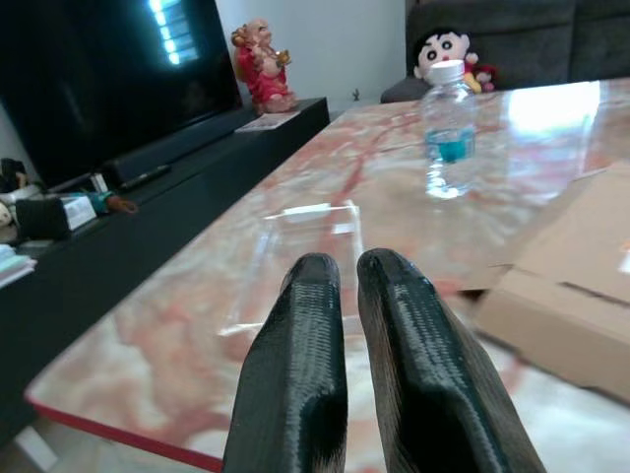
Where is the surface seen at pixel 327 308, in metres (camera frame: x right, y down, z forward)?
(0.001, 0.013, 0.068)

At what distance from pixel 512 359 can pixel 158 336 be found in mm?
251

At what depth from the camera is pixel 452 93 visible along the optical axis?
0.38 meters

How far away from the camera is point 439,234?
14.48 inches

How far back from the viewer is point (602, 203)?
0.34m

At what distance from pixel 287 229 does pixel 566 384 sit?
290 mm

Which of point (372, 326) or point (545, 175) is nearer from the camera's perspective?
point (372, 326)

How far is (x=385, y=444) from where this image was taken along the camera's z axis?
70 millimetres

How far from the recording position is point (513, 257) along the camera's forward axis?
0.29 meters

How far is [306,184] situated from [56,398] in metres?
0.37

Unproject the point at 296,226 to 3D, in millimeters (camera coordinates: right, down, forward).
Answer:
(-25, -8, 433)

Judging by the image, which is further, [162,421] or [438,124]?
[438,124]

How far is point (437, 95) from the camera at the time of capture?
38.5 centimetres

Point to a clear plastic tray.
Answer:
(306, 234)

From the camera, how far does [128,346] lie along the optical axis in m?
0.31

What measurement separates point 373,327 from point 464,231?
312 mm

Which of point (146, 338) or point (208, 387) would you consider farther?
point (146, 338)

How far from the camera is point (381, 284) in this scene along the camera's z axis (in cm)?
7.8
